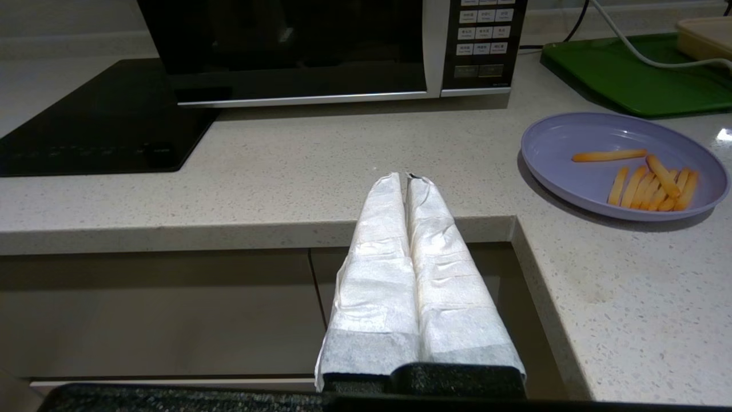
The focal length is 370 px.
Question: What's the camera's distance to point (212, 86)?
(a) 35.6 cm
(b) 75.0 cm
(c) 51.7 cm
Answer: (c) 51.7 cm

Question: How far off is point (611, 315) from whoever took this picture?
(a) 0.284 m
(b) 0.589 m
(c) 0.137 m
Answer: (a) 0.284 m

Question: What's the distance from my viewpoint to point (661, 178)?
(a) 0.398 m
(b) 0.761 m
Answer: (a) 0.398 m

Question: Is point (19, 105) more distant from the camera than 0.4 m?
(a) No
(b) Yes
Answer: (b) Yes

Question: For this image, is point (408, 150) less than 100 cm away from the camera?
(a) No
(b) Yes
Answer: (b) Yes

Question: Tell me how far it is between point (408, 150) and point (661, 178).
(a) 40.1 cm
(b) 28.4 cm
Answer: (b) 28.4 cm

